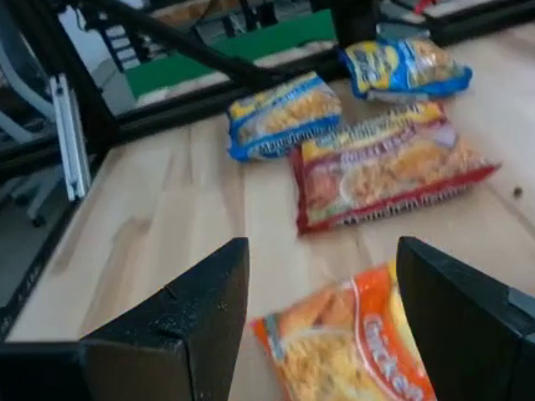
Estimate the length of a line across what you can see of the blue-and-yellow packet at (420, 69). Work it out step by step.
Actual size ≈ 11.7 cm
Edges: (350, 73), (466, 67)
Size in pixels = √((466 − 350)² + (73 − 67)²) = 116 px
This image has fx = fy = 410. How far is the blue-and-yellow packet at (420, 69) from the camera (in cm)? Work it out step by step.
Depth = focal length × actual size / size in pixels = 410 × 11.7 / 116 = 41.4 cm
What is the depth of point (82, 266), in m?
0.34
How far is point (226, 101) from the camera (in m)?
0.53
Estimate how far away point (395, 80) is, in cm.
40.6
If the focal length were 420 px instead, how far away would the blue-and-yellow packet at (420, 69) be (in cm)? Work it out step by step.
Depth = focal length × actual size / size in pixels = 420 × 11.7 / 116 = 42.4 cm
